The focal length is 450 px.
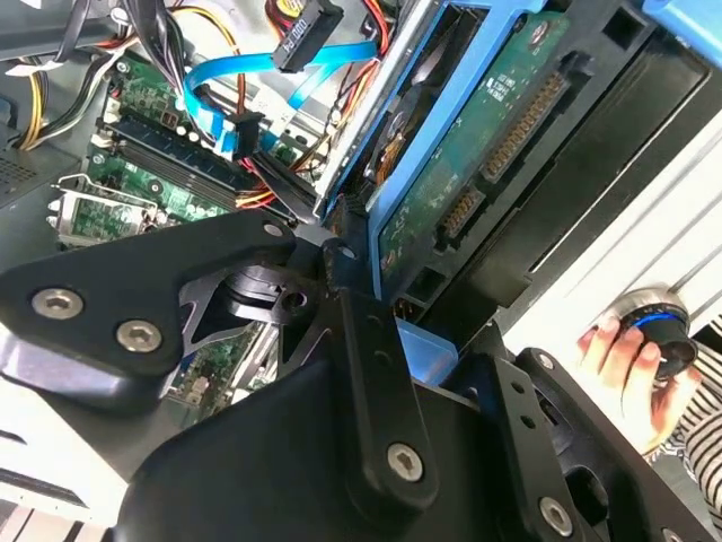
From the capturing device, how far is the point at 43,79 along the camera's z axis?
28.4 centimetres

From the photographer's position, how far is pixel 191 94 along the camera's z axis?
6.61 inches

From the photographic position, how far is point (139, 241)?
0.276ft

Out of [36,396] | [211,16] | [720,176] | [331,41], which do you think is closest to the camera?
[36,396]

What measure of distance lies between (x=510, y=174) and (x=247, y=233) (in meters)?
0.062

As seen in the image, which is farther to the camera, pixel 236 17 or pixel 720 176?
pixel 720 176

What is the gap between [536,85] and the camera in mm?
94

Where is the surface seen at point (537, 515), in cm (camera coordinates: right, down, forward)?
(2.6, 3.6, 6.4)

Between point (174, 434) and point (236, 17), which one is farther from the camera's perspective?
point (236, 17)

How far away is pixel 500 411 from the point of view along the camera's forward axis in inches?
3.27

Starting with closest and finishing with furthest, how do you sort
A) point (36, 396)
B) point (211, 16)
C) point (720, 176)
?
1. point (36, 396)
2. point (211, 16)
3. point (720, 176)

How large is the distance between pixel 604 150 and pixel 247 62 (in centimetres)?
16.2

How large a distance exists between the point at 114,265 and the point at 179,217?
296 millimetres

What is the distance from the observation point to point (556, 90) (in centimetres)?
9.4

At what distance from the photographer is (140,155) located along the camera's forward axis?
12.56 inches

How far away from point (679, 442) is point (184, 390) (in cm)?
72.8

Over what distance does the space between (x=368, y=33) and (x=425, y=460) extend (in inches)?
10.36

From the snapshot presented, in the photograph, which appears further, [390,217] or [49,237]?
[49,237]

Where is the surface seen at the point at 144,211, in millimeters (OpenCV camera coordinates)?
(-166, -45, 346)

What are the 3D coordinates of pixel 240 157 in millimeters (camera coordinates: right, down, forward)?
(-40, -38, 152)

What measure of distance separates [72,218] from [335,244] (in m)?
0.297

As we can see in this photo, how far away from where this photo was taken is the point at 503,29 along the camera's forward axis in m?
0.107

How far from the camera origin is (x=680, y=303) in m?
0.394
